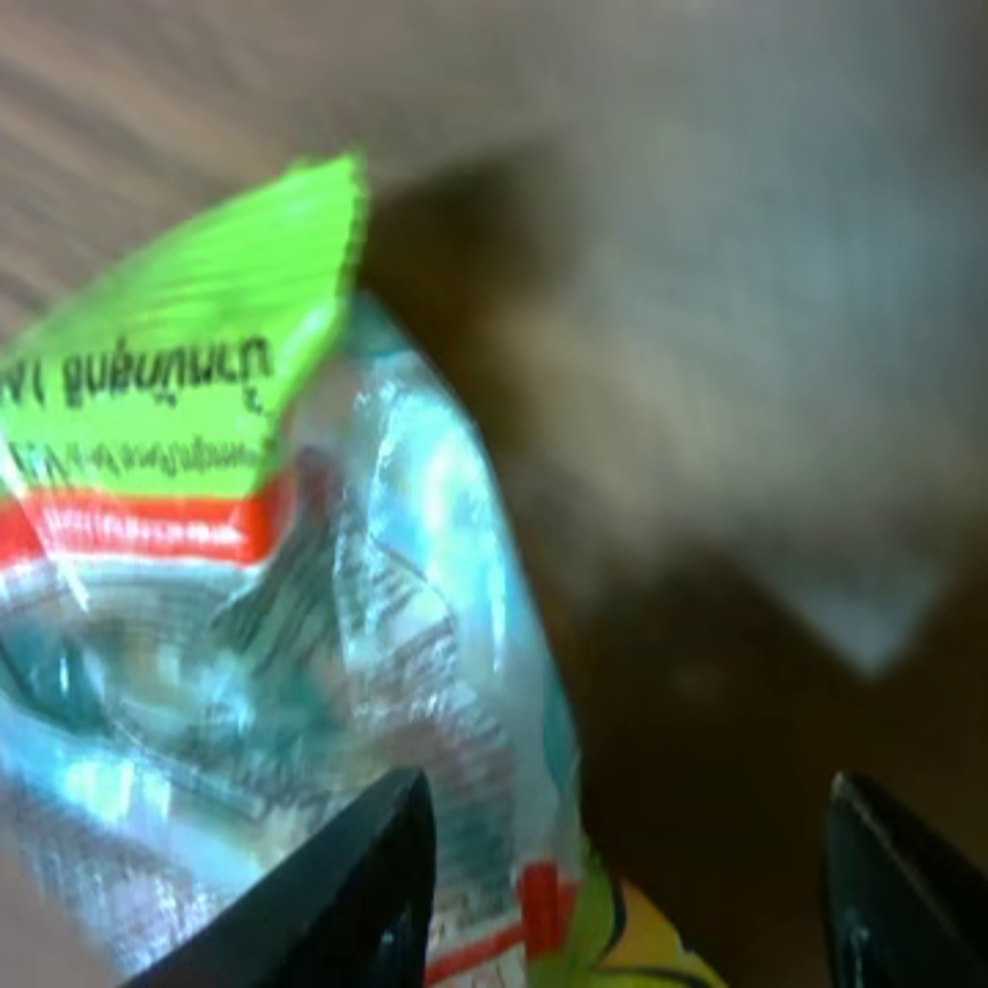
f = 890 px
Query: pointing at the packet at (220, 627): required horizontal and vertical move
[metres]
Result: Left by 0.043 m, up by 0.018 m
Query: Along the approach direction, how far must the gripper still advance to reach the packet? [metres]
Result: 0.009 m
